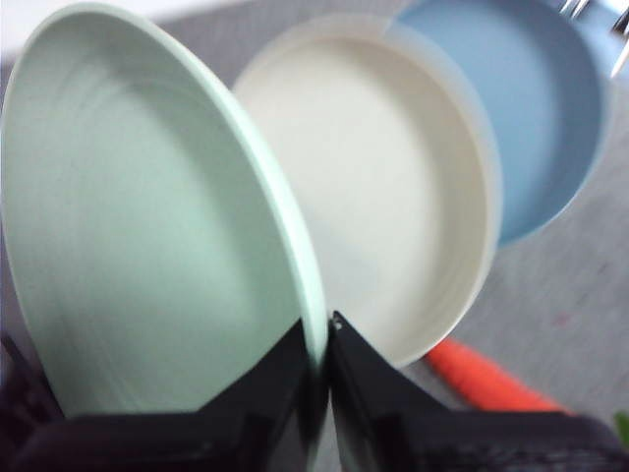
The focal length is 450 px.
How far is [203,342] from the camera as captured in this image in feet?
0.565

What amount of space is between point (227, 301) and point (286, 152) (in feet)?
0.533

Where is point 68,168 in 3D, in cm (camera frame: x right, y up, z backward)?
(-10.7, 2.9, -19.0)

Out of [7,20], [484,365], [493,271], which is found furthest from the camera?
[7,20]

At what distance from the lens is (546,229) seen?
0.449m

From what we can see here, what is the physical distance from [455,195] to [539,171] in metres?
0.139

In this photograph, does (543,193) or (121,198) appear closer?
(121,198)

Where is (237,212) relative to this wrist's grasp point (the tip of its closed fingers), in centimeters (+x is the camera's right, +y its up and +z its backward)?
(-2.8, 3.5, -1.8)

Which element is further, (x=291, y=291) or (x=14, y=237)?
(x=14, y=237)

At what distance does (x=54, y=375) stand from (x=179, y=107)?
0.482ft

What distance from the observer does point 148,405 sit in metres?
0.196

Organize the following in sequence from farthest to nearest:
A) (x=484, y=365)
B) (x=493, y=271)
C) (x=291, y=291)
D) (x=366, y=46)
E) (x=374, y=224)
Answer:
1. (x=493, y=271)
2. (x=484, y=365)
3. (x=374, y=224)
4. (x=366, y=46)
5. (x=291, y=291)

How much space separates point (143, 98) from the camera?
159 millimetres

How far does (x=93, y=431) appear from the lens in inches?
2.16

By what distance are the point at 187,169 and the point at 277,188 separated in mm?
69

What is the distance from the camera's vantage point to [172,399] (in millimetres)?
187

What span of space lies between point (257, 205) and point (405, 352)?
0.522ft

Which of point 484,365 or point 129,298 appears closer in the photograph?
point 129,298

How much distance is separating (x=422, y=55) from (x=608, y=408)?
304 millimetres

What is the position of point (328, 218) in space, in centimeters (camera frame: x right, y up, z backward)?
(0.5, 1.2, -29.5)

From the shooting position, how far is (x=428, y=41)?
1.191ft

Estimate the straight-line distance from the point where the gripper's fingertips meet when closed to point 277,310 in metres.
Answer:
0.021

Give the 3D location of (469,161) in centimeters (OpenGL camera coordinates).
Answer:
(7.5, 3.8, -22.9)

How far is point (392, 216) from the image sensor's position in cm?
27.2

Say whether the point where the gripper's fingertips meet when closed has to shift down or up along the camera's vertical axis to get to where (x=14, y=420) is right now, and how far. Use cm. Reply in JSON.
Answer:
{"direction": "down", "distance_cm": 7.6}

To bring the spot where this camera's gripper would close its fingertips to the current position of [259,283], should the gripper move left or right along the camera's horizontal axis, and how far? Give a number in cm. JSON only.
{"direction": "left", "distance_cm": 2.1}

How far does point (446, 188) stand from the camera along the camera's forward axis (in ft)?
0.807
